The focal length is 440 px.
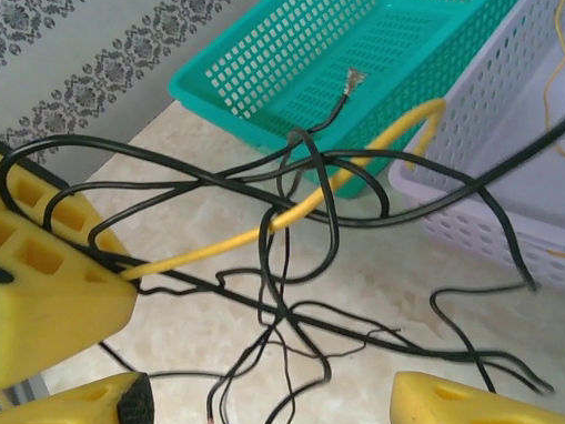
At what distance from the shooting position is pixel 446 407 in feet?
0.24

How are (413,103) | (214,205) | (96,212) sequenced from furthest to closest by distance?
(214,205) > (413,103) > (96,212)

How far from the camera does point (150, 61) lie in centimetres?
70.7

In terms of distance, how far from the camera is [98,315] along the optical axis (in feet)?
0.38

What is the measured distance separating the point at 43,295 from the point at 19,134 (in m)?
0.63

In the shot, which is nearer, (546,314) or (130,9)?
(546,314)

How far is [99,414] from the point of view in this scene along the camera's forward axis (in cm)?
7.0

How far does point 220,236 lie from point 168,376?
14.8 cm

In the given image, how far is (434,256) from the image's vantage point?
1.140ft

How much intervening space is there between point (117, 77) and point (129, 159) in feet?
0.49

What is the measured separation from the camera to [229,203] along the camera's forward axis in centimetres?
48.2

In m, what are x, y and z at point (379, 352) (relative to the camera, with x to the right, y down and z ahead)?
(0.070, 0.102, 0.316)

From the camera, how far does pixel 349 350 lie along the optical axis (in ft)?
1.07

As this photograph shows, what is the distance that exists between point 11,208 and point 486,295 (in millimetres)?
302

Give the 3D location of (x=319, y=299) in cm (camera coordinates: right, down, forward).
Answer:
(3.0, 7.3, 36.3)

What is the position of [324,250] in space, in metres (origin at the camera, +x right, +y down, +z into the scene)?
(0.037, 0.035, 0.393)

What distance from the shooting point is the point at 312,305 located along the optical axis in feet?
1.19

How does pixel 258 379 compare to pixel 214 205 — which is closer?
pixel 258 379

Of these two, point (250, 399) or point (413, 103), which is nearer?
point (250, 399)

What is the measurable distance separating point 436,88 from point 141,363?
357mm

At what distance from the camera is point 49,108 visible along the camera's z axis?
63.4 centimetres

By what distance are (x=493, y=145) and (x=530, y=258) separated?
14.3 centimetres

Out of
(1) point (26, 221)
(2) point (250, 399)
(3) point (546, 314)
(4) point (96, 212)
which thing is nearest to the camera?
(1) point (26, 221)
